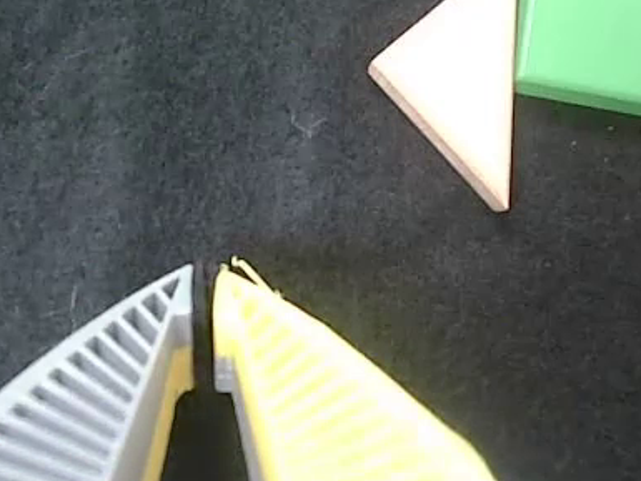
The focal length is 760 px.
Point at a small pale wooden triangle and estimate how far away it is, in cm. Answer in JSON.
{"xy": [467, 79], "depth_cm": 13.8}
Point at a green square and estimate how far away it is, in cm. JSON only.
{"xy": [623, 10], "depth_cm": 13.6}
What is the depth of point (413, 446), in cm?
8.6
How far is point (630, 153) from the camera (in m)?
0.140
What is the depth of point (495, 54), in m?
0.139
